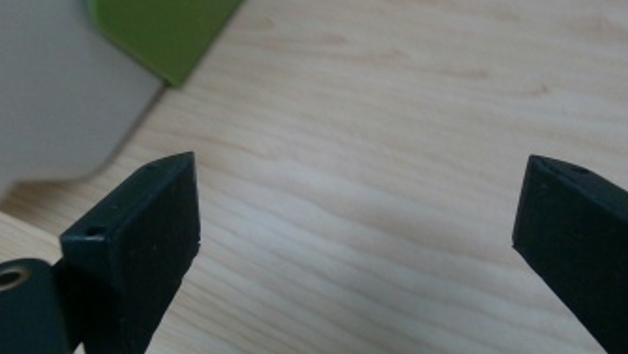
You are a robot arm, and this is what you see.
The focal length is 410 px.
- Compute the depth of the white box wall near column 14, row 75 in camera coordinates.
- Estimated at 14.2 centimetres.
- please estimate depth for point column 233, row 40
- That's 25.1 centimetres.
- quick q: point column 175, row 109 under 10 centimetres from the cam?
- No.
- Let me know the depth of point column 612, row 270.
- Maybe 6.9 centimetres.
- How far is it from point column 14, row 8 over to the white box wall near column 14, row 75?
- About 2.3 centimetres, straight-line.
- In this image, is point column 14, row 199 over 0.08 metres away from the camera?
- Yes.
